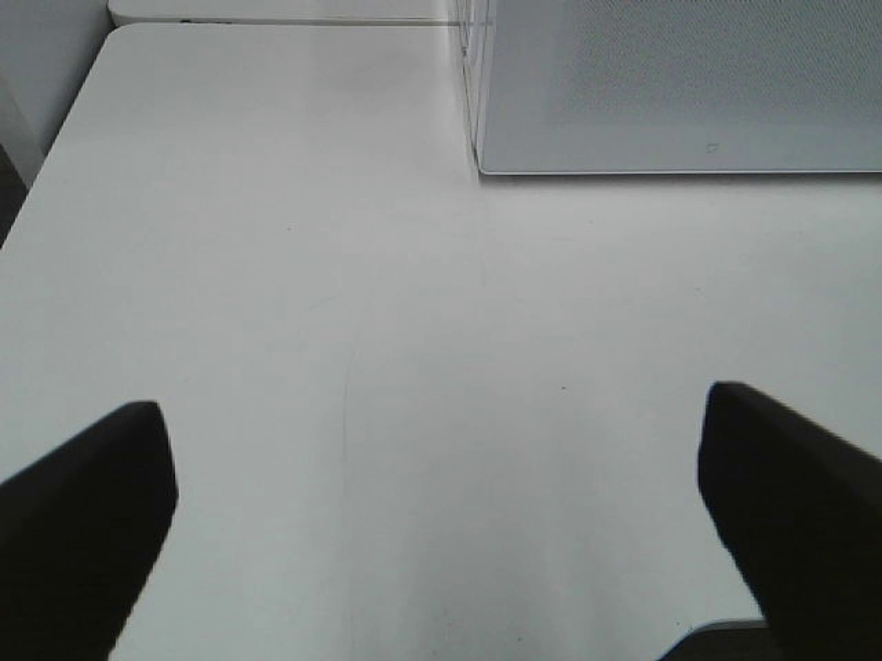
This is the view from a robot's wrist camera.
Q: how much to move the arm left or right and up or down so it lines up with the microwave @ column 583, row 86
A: 0.111m to the right and 0.042m up in the gripper frame.
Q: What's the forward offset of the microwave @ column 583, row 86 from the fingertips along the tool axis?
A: 0.415m along the approach axis.
